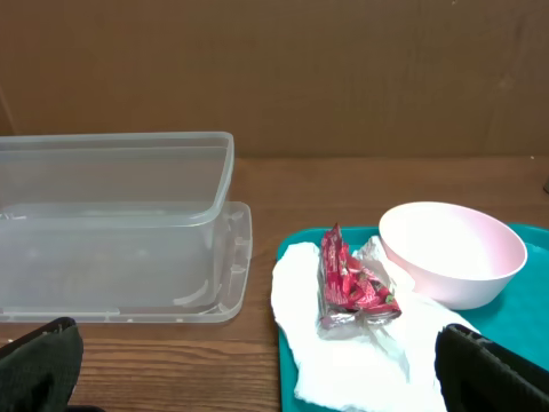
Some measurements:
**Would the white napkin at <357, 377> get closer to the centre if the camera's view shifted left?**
No.

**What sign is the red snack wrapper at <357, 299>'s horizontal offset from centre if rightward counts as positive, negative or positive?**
Positive.

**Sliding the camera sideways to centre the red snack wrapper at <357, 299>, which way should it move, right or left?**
Right.

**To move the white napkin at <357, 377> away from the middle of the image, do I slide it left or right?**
Right.

